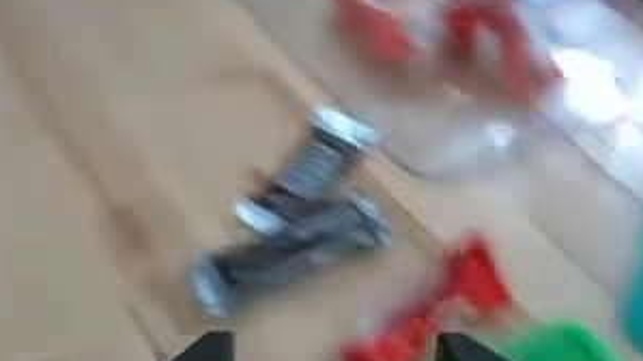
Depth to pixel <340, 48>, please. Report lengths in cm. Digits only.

41.0

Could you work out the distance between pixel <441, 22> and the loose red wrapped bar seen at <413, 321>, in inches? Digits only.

8.3

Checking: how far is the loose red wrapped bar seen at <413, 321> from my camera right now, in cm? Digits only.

26.7

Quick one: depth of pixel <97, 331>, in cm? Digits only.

27.8

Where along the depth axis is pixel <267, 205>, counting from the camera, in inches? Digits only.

12.6

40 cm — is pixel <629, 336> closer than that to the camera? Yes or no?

Yes

